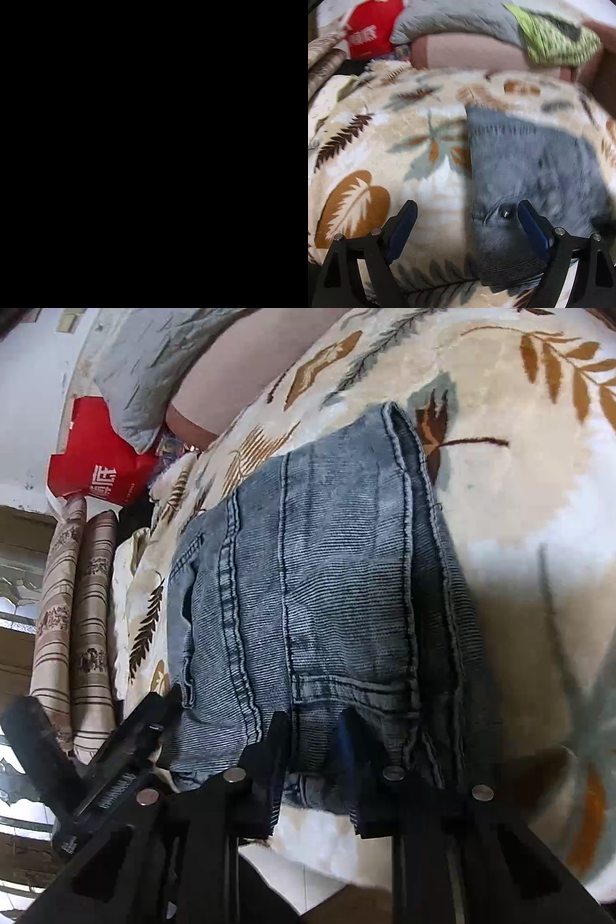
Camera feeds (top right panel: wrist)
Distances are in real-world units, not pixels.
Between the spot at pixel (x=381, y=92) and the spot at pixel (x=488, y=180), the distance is 0.42 metres.
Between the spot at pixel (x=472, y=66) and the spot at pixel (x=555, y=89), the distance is 0.35 metres.
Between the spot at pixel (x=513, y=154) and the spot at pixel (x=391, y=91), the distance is 0.40 metres.
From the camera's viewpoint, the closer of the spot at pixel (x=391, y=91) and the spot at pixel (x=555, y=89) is the spot at pixel (x=391, y=91).
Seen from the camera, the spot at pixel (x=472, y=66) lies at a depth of 0.55 metres.
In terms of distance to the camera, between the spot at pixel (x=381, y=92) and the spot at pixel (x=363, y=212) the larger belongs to the spot at pixel (x=381, y=92).
